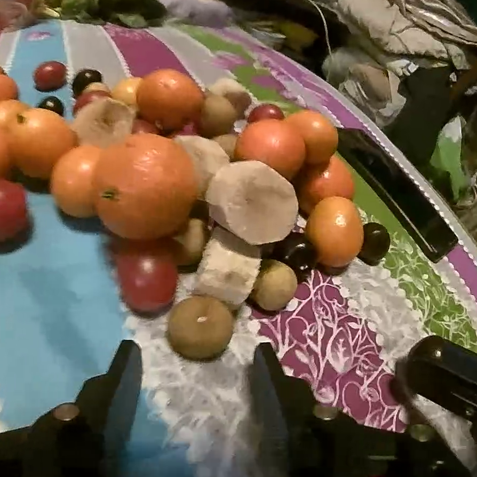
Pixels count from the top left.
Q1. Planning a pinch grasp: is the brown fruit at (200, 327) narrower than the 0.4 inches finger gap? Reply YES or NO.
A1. NO.

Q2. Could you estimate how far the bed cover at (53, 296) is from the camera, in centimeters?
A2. Approximately 12.7 centimeters.

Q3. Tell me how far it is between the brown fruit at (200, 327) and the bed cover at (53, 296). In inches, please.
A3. Approximately 2.5 inches.

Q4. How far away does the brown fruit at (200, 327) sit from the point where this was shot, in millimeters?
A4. Approximately 120 millimeters.

